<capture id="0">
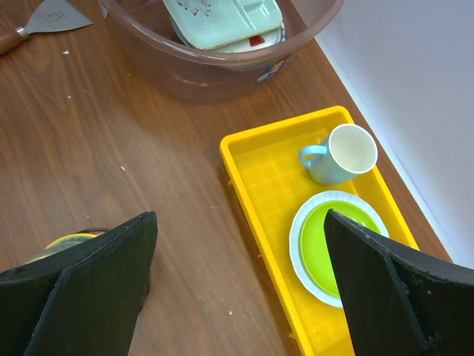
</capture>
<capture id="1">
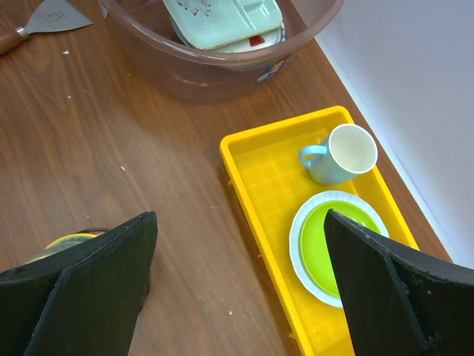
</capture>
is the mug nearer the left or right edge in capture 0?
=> right
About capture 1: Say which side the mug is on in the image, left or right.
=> right
